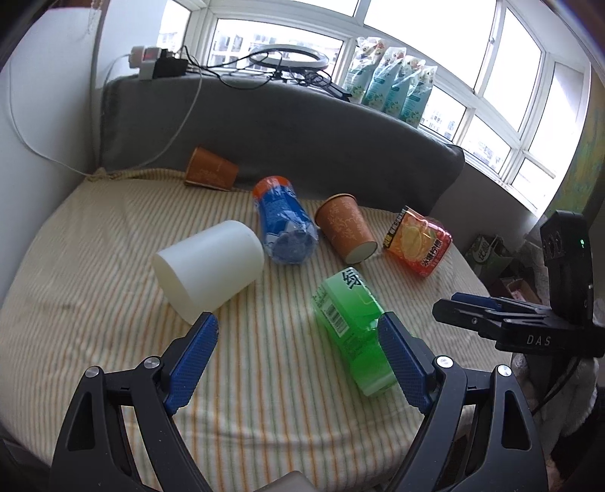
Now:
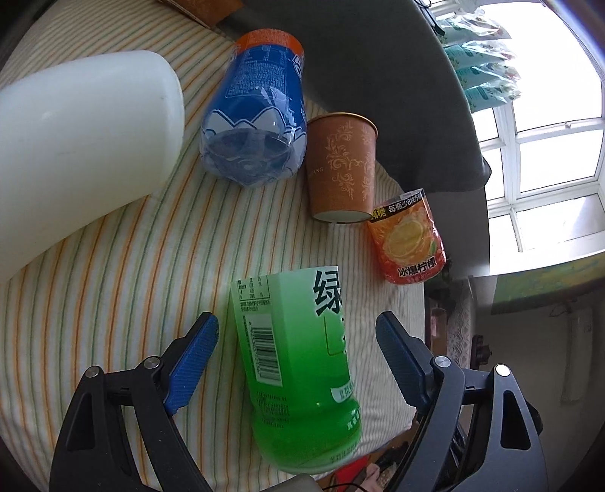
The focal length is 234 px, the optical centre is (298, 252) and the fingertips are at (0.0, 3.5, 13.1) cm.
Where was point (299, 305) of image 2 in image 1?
[337, 290]
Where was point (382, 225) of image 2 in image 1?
[394, 244]
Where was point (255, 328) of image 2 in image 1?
[327, 310]
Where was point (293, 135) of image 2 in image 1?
[305, 226]
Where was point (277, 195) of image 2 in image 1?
[320, 261]
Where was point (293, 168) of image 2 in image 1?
[315, 241]
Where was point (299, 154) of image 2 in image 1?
[313, 233]
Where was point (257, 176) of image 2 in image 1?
[302, 254]
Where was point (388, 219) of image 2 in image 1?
[394, 238]
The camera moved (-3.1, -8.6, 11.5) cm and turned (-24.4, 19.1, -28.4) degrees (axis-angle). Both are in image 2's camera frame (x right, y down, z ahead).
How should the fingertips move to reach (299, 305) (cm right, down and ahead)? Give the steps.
In image 1: (337, 290)
Lens distortion: small
Without the rotation = (337, 290) rotated by (24.4, -19.1, 28.4) degrees = (262, 186)
Disparity in y = 186 - 305 = -119 px
Pixels from centre = 186 - 252 = -66 px
Depth = (focal length * move down - pixels from centre * move ahead) / disparity = (234 * (-8.6) - (-66) * 11.5) / (-119) = (-2012.4 - (-759)) / (-119) = -1253.4 / (-119) = 10.5 cm
Right of the camera = (x - centre x) * depth / focal length = (299 - 298) * 10.5 / 234 = 0.0 cm
Down from the camera = (y - centre y) * depth / focal length = (305 - 252) * 10.5 / 234 = 2.4 cm
From the fingertips = (right, down, depth) - fingertips = (0.0, 2.4, 10.5) - (0.0, 3.5, 13.1) = (0.0, -1.1, -2.6) cm
Between the fingers? maybe
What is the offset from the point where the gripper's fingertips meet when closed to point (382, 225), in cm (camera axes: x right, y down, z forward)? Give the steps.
In image 1: (394, 244)
Lens distortion: too large to triangulate
Estimated depth ~ 25.2 cm
Right of the camera ~ 9.5 cm
Down from the camera ~ -3.0 cm
From the fingertips = (right, down, depth) - fingertips = (9.5, -3.0, 25.2) - (0.0, 3.5, 13.1) = (9.5, -6.5, 12.1) cm
Between the fingers? no
